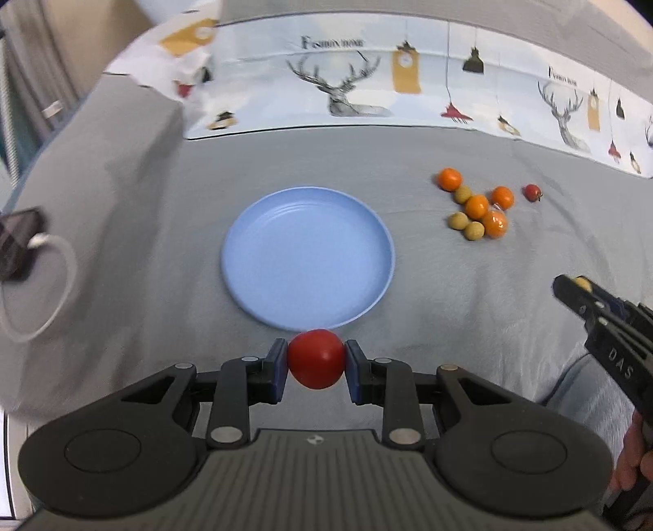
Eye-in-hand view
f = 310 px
| the small red tomato at (532, 192) to the glossy red tomato at (316, 359) straight line | 20.0 inches |
| the grey cloth-covered bench at (143, 228) behind the glossy red tomato at (316, 359) (depth) | 8.4 inches |
| farther object (the round pale-blue plastic plate at (308, 257) | the small red tomato at (532, 192)) | The small red tomato |
| Euclidean distance point (201, 393) to the round pale-blue plastic plate at (308, 257) | 11.1 inches |
| viewer distance to point (266, 102) | 21.5 inches |
| point (118, 138) range from camera | 11.9 inches |
